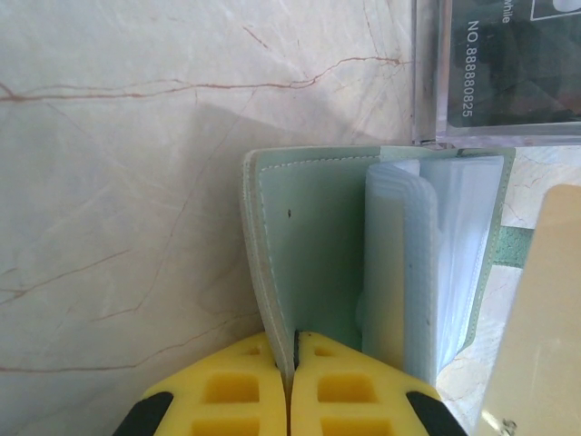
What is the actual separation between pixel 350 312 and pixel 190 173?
66mm

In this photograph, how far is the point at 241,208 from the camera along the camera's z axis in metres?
0.073

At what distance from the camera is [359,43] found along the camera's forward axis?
0.094 metres

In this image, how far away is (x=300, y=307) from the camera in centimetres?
9.2

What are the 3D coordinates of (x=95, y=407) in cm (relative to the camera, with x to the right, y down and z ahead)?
(-3.6, 3.5, 6.6)

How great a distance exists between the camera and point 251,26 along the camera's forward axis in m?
0.072

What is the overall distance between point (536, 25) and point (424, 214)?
2.68 inches

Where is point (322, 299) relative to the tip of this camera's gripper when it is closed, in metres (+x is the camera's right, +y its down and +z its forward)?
(0.010, -0.013, 0.006)

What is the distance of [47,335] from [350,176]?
2.95 inches

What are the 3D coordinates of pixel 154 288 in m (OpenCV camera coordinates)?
(-0.026, 0.014, 0.070)

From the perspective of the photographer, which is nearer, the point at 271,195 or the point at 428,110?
the point at 271,195

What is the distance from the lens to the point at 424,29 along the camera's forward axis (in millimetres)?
112

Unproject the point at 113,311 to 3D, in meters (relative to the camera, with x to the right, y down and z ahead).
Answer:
(-0.032, 0.017, 0.065)

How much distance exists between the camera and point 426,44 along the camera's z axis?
0.114m

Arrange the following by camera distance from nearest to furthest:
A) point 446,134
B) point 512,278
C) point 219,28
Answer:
point 219,28, point 446,134, point 512,278

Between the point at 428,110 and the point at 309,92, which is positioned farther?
the point at 428,110

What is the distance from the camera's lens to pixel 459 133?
11.6cm

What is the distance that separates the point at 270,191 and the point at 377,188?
0.029 metres

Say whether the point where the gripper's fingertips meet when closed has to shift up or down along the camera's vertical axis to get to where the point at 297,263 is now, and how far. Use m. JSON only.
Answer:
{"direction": "up", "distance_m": 0.024}

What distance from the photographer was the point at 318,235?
0.093 m

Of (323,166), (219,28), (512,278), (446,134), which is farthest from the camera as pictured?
(512,278)

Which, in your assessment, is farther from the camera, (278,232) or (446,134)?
(446,134)

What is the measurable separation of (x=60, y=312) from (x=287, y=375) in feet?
0.138

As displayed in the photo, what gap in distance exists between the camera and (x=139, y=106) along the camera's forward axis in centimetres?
6.1

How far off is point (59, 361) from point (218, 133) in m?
0.050

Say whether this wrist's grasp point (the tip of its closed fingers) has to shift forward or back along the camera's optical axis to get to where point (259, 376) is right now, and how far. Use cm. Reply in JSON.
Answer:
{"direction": "back", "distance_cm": 2.5}

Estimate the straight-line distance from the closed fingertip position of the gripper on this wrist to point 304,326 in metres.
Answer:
0.008
